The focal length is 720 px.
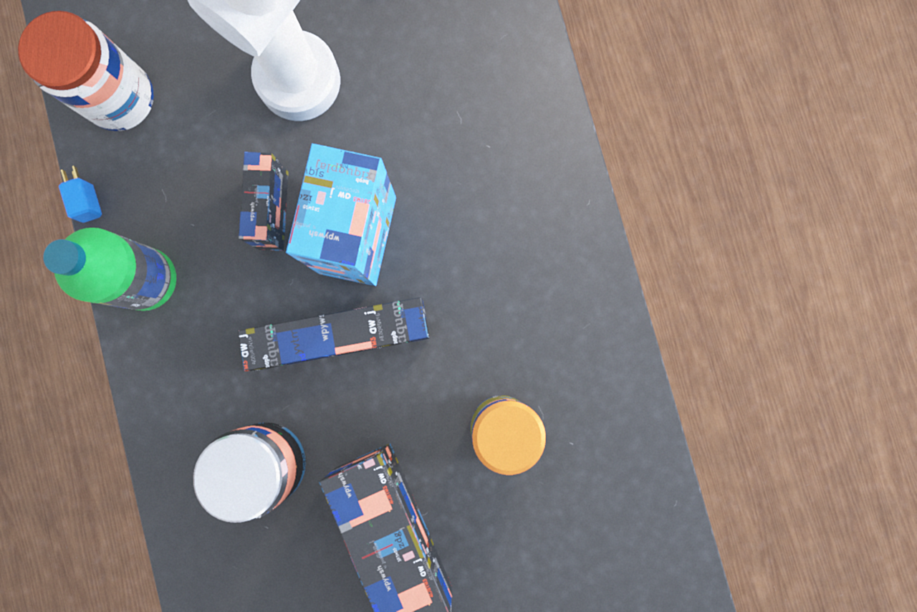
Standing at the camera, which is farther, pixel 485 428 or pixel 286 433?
pixel 286 433

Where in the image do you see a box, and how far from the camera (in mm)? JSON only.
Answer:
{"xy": [333, 335], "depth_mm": 736}

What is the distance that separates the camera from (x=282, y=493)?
2.224 feet

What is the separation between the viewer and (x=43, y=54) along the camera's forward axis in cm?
66.9

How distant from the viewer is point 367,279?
0.72m

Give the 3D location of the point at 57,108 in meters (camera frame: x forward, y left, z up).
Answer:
(0.796, 0.444, 0.218)

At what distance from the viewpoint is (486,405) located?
0.68 m

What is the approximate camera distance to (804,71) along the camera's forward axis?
143.5cm

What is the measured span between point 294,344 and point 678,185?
94.9cm

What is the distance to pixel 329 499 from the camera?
0.67 m

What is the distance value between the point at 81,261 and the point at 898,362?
1411mm

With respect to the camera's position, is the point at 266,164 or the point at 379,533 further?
the point at 266,164

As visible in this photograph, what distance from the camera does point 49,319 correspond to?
1.40 m

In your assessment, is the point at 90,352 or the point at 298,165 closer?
the point at 298,165

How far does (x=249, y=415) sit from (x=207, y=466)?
113 millimetres

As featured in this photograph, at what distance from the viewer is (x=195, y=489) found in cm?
65.9

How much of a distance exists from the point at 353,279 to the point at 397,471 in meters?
0.20

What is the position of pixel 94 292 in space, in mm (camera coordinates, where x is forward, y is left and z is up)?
(655, 332, 12)
